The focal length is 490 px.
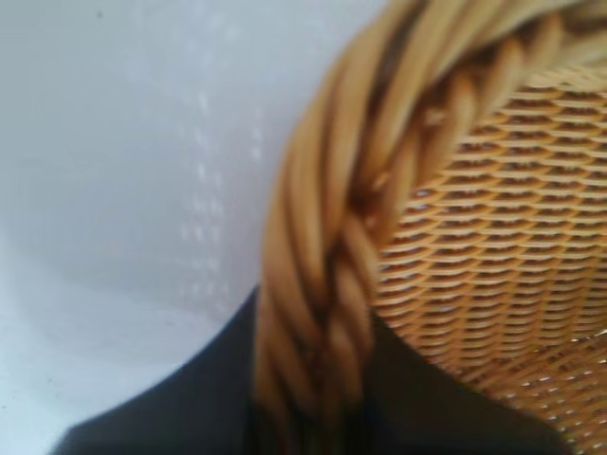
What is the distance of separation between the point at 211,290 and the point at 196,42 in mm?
82

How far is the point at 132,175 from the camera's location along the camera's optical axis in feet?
0.48

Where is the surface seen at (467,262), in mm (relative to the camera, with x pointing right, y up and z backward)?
(57, -17, -179)

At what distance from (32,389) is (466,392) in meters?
0.15

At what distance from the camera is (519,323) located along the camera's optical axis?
7.77 inches

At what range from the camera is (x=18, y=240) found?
14.5cm

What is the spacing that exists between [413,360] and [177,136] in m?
0.10

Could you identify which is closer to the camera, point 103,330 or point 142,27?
point 142,27

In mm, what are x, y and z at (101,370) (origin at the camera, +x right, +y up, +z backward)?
(-73, -54, -172)

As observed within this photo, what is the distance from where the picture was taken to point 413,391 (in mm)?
70

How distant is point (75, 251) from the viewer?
0.15 meters

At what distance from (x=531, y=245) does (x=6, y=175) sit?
17.4 centimetres

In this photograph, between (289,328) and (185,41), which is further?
(185,41)

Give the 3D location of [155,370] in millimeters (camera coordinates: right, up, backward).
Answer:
(-56, -56, -178)

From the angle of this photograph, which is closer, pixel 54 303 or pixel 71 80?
pixel 71 80

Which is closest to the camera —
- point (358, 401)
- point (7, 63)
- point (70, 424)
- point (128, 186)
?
point (358, 401)

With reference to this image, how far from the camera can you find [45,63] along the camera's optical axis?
5.02 inches

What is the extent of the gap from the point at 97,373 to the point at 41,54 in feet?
0.35

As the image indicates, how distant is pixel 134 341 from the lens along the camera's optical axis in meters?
0.17

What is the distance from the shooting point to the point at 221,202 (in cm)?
15.8

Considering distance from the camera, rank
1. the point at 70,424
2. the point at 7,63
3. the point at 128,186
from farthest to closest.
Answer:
the point at 70,424
the point at 128,186
the point at 7,63

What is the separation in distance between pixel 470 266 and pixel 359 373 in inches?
4.44

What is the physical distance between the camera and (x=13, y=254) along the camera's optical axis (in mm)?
146
